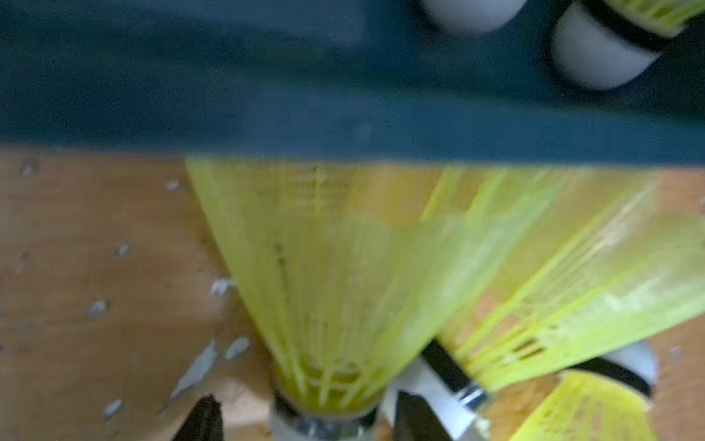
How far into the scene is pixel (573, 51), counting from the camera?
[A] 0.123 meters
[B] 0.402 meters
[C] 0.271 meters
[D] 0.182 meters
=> A
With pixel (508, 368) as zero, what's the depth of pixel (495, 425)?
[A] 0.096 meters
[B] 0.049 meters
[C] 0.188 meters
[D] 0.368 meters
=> B
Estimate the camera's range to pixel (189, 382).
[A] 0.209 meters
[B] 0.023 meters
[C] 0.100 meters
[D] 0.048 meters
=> C
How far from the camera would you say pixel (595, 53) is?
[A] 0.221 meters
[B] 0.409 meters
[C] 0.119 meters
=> C
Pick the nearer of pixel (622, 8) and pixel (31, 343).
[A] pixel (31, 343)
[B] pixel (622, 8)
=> A
